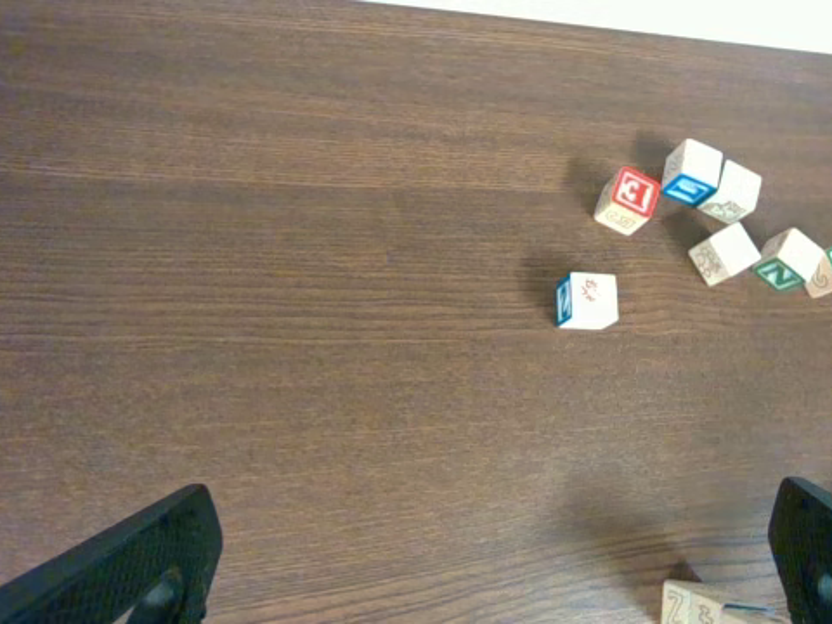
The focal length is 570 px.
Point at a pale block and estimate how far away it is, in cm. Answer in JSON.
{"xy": [734, 200], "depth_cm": 40.4}
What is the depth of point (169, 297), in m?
0.33
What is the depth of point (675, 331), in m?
0.40
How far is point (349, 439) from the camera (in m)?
0.33
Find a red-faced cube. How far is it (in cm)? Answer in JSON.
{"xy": [630, 193], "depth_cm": 38.2}
